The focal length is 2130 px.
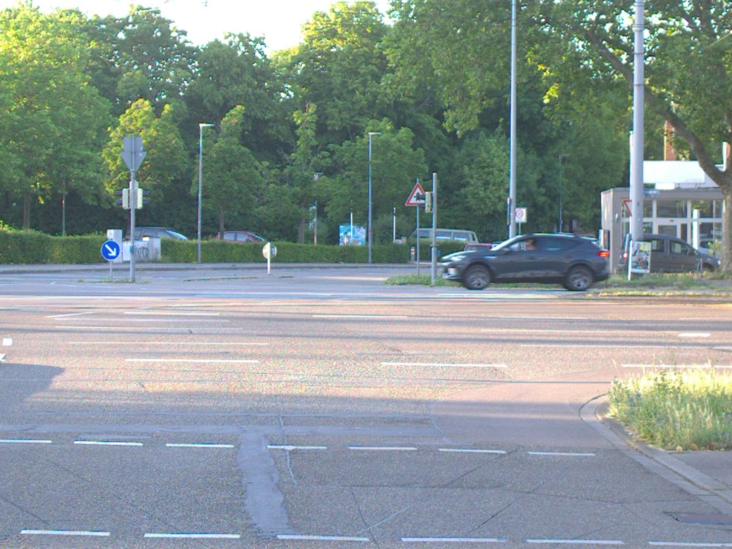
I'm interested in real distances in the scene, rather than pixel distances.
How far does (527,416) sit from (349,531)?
7.46 metres

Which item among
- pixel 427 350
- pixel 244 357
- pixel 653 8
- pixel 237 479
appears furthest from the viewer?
pixel 653 8

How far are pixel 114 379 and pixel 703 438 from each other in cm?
765

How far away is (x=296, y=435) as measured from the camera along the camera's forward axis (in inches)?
657

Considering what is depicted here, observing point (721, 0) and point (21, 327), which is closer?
point (21, 327)

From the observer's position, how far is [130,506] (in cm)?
1275

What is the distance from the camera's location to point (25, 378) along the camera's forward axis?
72.3ft

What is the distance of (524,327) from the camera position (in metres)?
32.3

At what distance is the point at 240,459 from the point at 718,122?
5176 centimetres

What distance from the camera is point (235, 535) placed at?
11.7m

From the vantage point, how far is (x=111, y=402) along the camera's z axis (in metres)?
19.2

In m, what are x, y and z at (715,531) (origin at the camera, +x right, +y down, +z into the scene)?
(2.02, 1.48, 12.39)

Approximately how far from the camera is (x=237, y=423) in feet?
57.9

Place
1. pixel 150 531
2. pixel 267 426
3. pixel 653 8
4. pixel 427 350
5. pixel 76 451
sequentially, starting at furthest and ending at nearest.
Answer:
pixel 653 8 > pixel 427 350 > pixel 267 426 > pixel 76 451 > pixel 150 531

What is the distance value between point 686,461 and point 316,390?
605 centimetres

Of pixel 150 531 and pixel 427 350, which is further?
pixel 427 350

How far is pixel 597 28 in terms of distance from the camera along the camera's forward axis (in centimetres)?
6454

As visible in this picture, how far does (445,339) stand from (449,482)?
50.0 ft

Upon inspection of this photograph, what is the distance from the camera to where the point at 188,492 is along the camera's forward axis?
43.4 feet

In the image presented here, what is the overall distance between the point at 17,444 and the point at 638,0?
50.7 m

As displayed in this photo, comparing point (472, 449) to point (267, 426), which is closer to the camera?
point (472, 449)

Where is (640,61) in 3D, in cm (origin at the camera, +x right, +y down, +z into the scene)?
(904, -695, 7056)

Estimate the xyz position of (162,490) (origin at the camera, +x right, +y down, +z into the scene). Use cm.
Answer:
(-128, 136, 1339)
